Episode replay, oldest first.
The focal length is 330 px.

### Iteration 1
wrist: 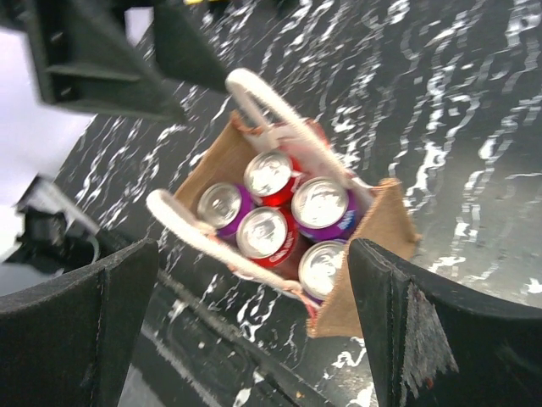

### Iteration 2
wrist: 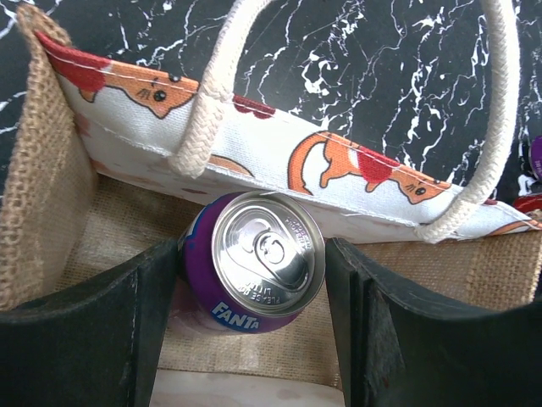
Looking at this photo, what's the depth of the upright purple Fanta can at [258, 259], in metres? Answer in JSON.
{"answer_m": 0.124}
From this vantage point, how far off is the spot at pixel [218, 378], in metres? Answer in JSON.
{"answer_m": 0.224}
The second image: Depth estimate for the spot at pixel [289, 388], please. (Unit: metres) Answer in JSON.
{"answer_m": 0.236}
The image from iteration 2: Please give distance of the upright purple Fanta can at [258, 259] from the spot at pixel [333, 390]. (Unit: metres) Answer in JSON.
{"answer_m": 0.183}
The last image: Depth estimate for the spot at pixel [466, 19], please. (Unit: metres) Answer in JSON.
{"answer_m": 0.401}
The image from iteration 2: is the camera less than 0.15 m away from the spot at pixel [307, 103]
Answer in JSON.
{"answer": false}
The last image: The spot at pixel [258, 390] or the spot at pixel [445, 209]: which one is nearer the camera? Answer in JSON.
{"answer": "spot at pixel [445, 209]"}
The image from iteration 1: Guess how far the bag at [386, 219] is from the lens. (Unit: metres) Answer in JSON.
{"answer_m": 0.282}
